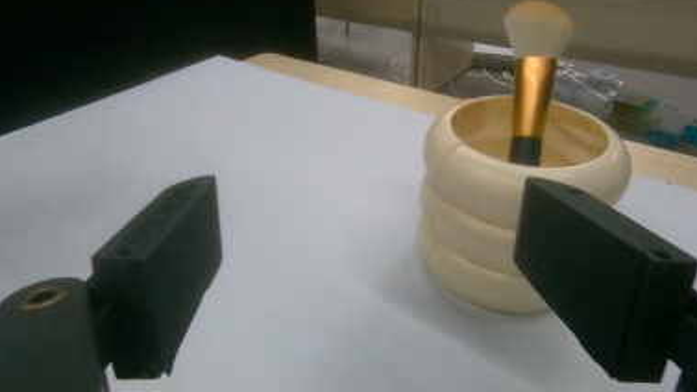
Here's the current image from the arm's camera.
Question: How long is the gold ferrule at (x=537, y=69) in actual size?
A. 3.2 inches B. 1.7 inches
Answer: B.

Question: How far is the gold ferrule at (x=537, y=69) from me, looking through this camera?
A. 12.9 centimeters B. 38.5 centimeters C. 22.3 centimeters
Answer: C.

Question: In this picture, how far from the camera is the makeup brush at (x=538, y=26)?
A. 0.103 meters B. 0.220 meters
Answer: B.

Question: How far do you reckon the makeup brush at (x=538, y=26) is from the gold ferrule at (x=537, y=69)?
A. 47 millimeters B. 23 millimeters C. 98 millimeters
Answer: B.

